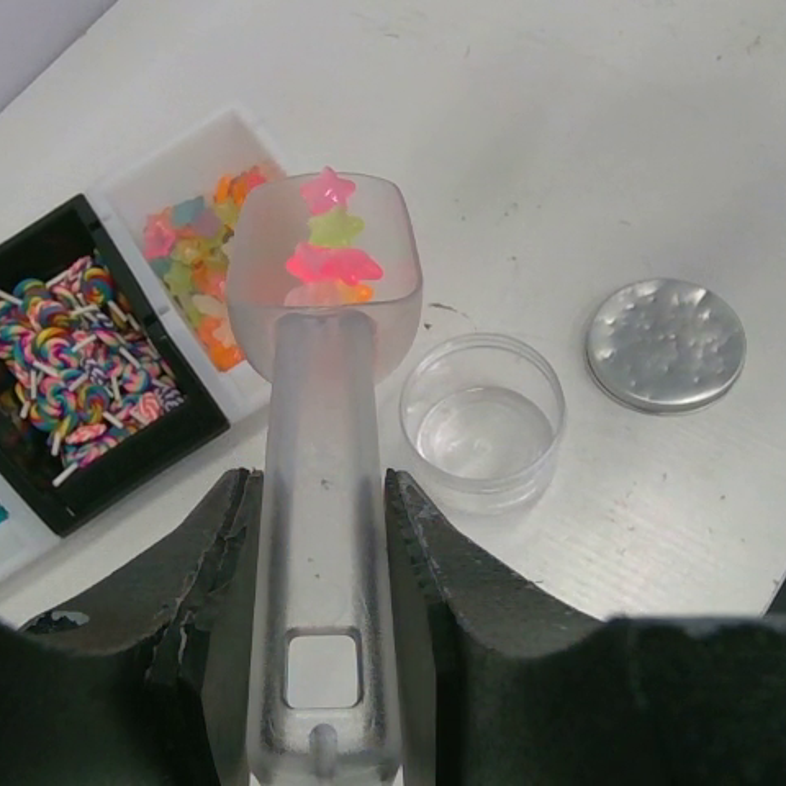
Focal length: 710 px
The depth at the grey round lid is 40.1 cm.
The translucent scoop sits 17.8 cm from the camera.
The real-world width of the grey round lid is close to 8.4 cm.
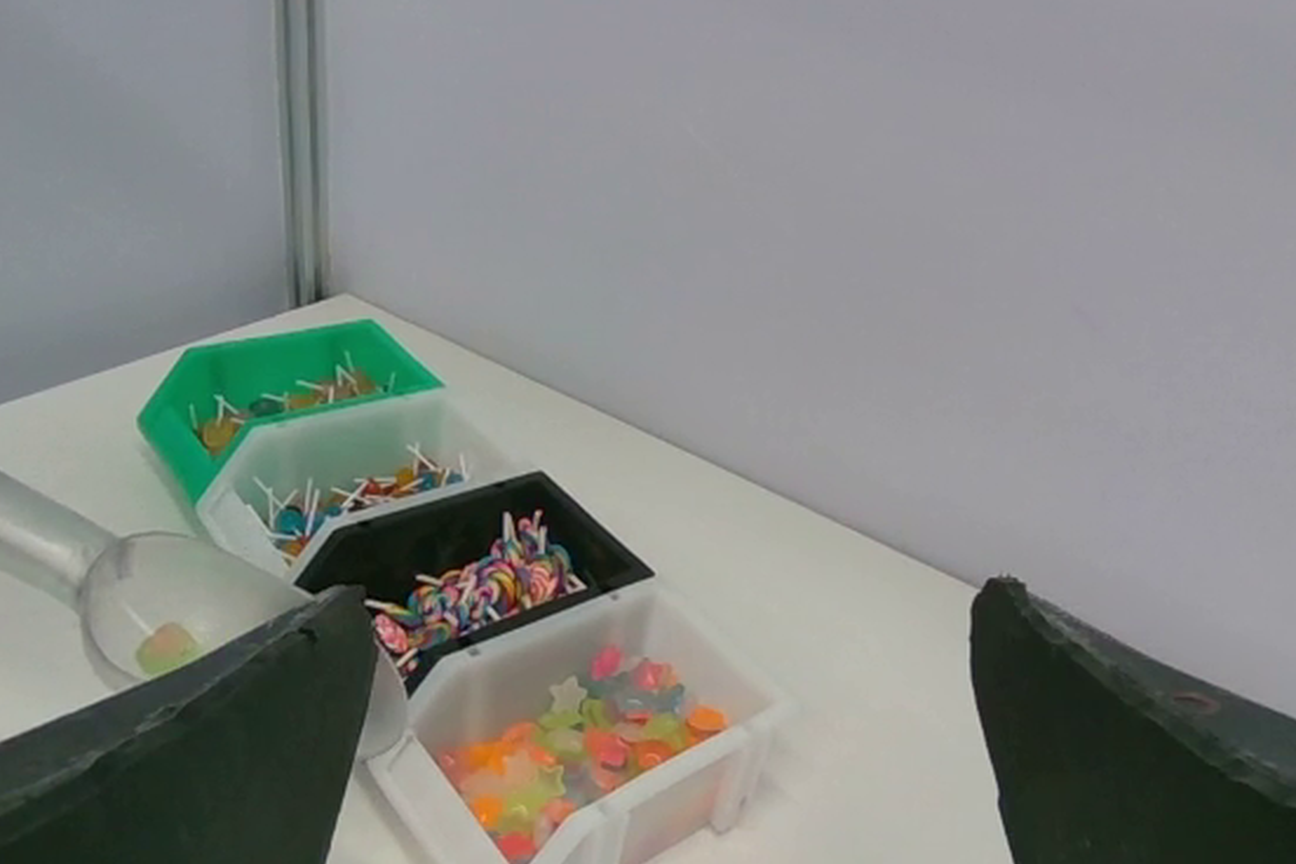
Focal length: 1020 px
The depth at the translucent scoop is 33.4 cm.
The gummy bin at (487, 691) sits 52.3 cm from the camera.
The real-world width of the gummy bin at (487, 691) is close to 13.1 cm.
